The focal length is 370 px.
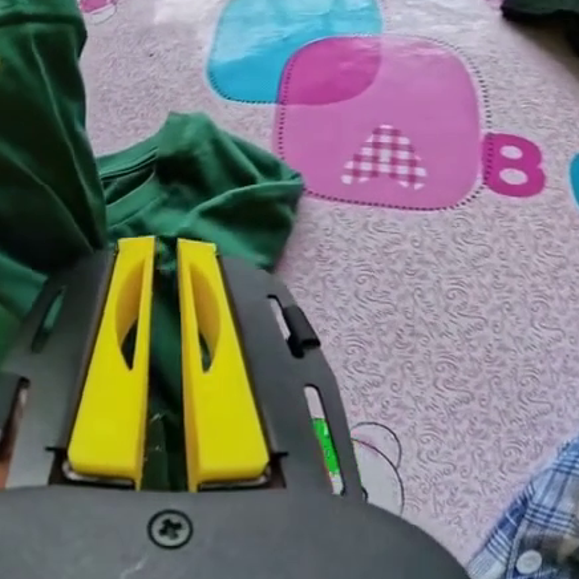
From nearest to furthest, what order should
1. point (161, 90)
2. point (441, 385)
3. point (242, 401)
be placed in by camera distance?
point (242, 401)
point (441, 385)
point (161, 90)

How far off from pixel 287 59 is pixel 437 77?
11.3 cm

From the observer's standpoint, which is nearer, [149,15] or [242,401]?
[242,401]

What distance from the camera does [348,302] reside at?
0.748 feet

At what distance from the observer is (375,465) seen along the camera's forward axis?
213 mm

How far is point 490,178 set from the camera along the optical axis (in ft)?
0.721

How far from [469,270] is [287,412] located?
18.1 centimetres

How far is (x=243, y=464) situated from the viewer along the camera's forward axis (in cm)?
6.5

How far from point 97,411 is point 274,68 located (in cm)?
27.4

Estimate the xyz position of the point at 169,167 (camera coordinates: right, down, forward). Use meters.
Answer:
(-0.083, -0.087, 0.245)

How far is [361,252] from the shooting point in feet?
0.754

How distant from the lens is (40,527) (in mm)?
39

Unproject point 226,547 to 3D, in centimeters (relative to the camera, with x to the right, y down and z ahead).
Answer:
(-0.6, 3.7, 4.7)

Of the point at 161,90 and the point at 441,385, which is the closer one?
the point at 441,385

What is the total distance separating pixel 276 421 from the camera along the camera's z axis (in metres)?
0.073

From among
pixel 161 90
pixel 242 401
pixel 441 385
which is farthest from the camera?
pixel 161 90

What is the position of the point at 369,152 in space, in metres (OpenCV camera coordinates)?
(0.056, -0.086, 0.236)

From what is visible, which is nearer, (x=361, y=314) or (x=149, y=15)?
(x=361, y=314)

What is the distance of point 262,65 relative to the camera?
0.258 m

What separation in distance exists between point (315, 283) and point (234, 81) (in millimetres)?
168

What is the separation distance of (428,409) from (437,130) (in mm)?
169

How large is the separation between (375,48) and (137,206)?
215 mm

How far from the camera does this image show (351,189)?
235 mm
